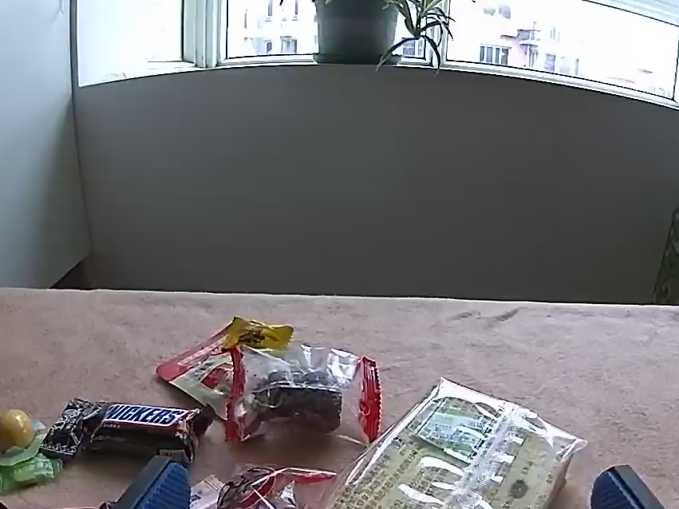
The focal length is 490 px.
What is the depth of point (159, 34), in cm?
105.9
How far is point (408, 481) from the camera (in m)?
0.188
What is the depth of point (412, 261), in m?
0.843
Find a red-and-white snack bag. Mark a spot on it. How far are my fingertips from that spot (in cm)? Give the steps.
Where the fingertips would meet: pixel (389, 460), depth ≈ 12.9 cm
Red-and-white snack bag: pixel (309, 388), depth ≈ 24.8 cm
Ahead = object depth − fingertip depth = 24.8 − 12.9 = 11.9 cm
Right of the fingertips ≈ -4.0 cm
Down from the fingertips ≈ -0.4 cm
Total distance = √(ahead² + right² + down²) = √(11.9² + (-4.0)² + (-0.4)²) = 12.6 cm
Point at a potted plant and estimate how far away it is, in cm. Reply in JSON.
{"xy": [358, 17], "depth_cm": 65.1}
